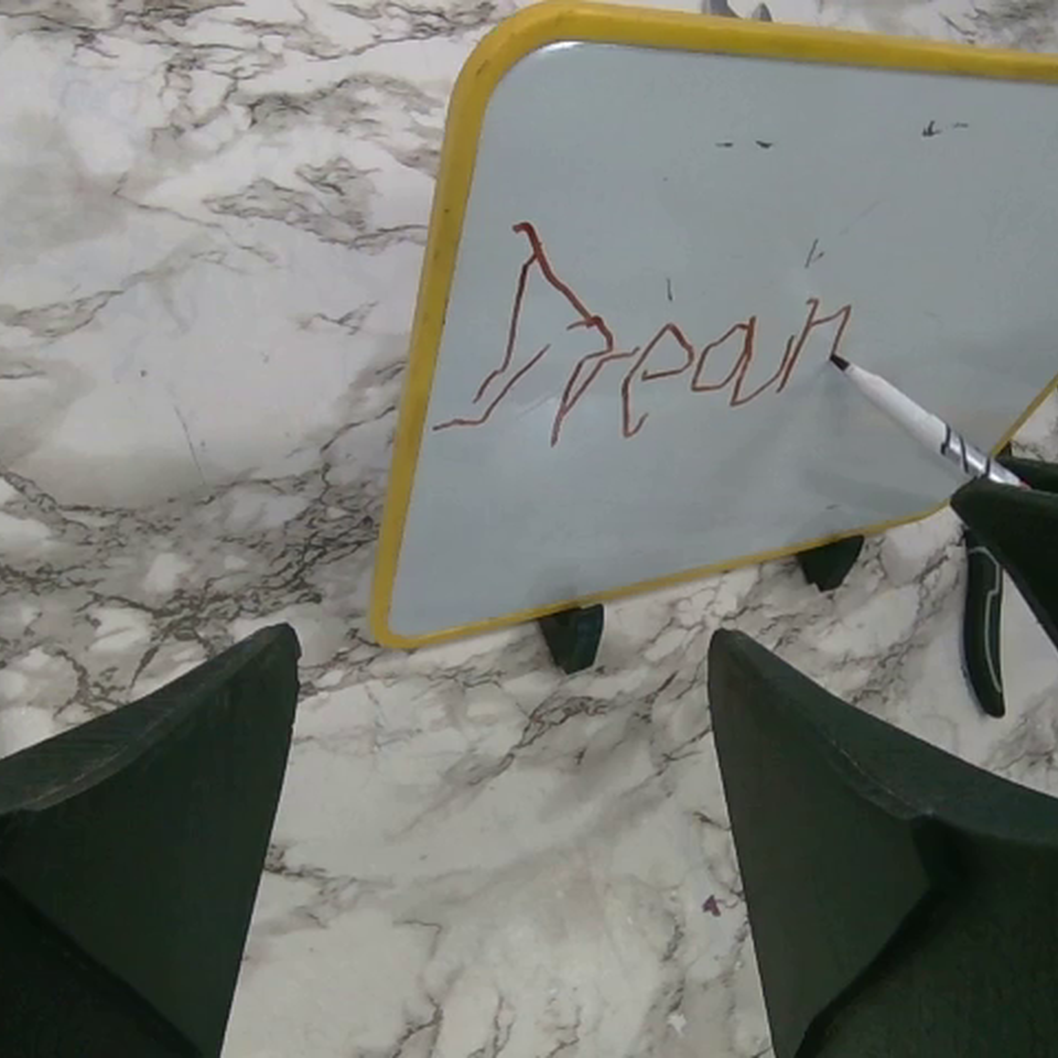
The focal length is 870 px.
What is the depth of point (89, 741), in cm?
9.4
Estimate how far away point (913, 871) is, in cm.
6.9
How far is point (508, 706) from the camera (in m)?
0.339
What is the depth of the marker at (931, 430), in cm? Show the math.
Real size ≈ 6.6 cm
Edge pixels: (831, 355), (1002, 483)
Apparent size = √((1002 - 831)² + (483 - 355)²) = 214 px
Depth = focal length × real size / apparent size = 870 × 6.6 / 214 = 26.8 cm
